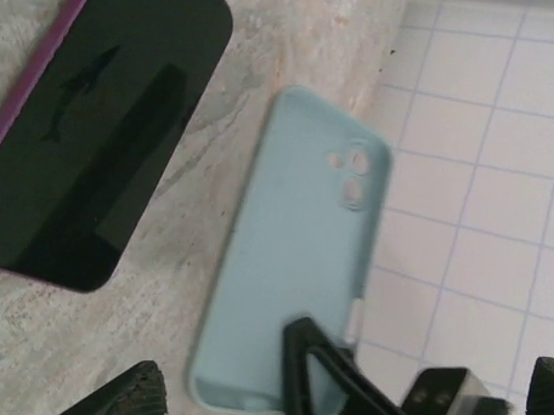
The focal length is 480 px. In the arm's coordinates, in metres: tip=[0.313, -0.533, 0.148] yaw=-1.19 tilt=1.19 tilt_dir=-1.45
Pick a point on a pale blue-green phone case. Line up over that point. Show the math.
Pale blue-green phone case: at (297, 261)
Spot straight below the gripper: left of the image
Error right in the image: about 0.085 m
Error up in the image: about -0.068 m
Image right, in the arm's axes = (cos(yaw), sin(yaw)) = (cos(-1.19), sin(-1.19)) = (0.372, -0.928)
Image up, in the arm's axes = (-sin(yaw), cos(yaw)) = (0.928, 0.372)
Move = error right * image right + error up * image up = 0.085 * (0.372, -0.928) + (-0.068) * (0.928, 0.372) = (-0.031, -0.104) m
Goal = tip + move = (0.313, -0.533) + (-0.031, -0.104) = (0.282, -0.637) m
Distance to move = sqrt((-0.031)^2 + (-0.104)^2) = 0.109 m
Lined up already (within 0.02 m)? 0.109 >= 0.02, so no
